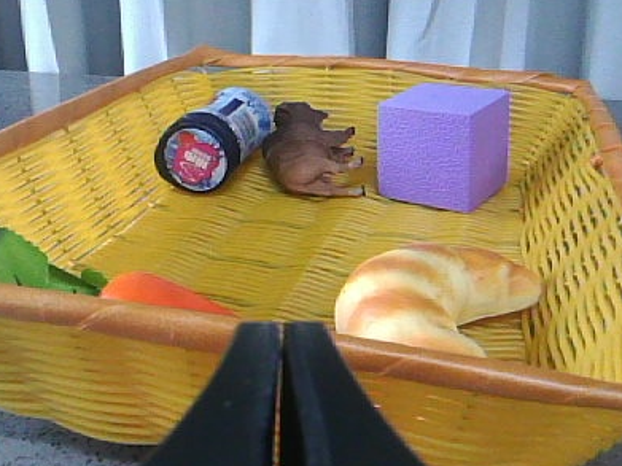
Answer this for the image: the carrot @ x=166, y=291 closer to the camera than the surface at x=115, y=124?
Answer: Yes
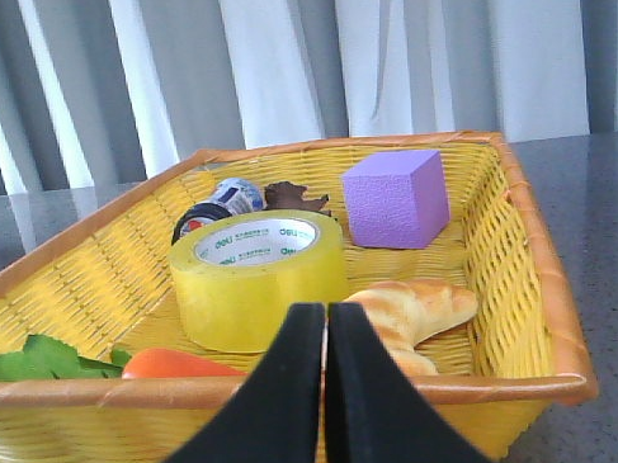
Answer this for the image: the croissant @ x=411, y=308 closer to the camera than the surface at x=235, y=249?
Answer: Yes
